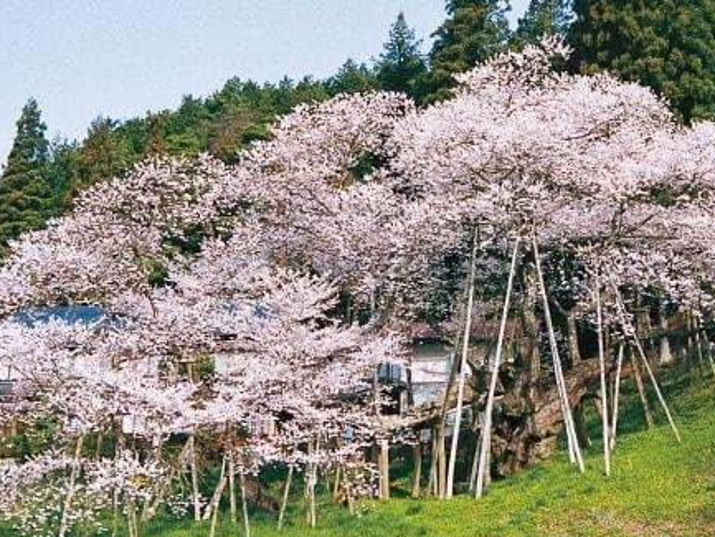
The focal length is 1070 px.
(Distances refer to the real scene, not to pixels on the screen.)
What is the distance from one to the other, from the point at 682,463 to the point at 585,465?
2.45 meters

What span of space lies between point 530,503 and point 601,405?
13.1 ft

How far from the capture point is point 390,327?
29738 mm

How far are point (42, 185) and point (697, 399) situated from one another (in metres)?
31.5

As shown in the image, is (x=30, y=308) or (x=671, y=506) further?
(x=30, y=308)

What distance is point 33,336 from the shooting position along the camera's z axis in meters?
27.2

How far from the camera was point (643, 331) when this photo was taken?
32292 millimetres

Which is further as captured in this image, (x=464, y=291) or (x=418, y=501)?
(x=464, y=291)

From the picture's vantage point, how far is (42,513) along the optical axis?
2581 cm

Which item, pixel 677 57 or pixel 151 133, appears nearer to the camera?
pixel 677 57

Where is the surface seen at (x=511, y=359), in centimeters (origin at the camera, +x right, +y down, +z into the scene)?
(446, 264, 3084)

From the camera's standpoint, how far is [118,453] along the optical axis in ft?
82.2

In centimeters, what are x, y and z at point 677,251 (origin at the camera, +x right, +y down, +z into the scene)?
(883, -46, 2911)

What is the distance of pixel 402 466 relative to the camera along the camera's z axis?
105 feet

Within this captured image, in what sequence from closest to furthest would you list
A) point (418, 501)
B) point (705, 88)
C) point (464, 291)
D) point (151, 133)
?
point (418, 501)
point (464, 291)
point (705, 88)
point (151, 133)

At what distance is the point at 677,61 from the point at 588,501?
20.2 metres

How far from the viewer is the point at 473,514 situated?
23.7 metres

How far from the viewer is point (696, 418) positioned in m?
27.9

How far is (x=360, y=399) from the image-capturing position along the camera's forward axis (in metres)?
30.2

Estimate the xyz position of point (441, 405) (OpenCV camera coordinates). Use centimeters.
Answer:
(228, 370, 2876)

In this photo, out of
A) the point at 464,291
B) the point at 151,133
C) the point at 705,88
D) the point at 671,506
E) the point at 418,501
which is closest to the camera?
the point at 671,506

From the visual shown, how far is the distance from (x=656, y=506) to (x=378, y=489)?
7.62 metres

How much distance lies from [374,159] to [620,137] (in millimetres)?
13919
